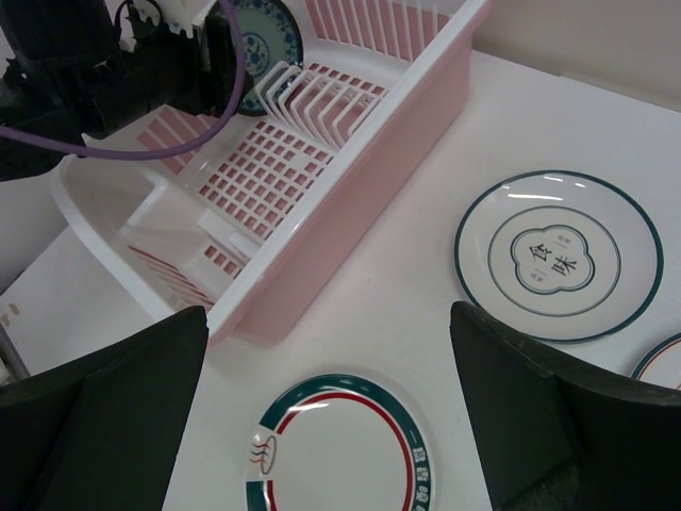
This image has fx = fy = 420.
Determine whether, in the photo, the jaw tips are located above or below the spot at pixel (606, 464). The jaw tips appear above the spot at pixel (606, 464) in the photo.
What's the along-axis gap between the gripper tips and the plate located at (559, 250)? 18.5 cm more.
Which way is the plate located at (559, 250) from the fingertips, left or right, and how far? It's 21.7 cm to the right.
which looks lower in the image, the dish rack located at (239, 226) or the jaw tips The jaw tips are lower in the image.
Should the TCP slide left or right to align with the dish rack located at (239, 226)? Looks like left.
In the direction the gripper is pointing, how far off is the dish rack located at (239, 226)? Roughly 27.9 cm.
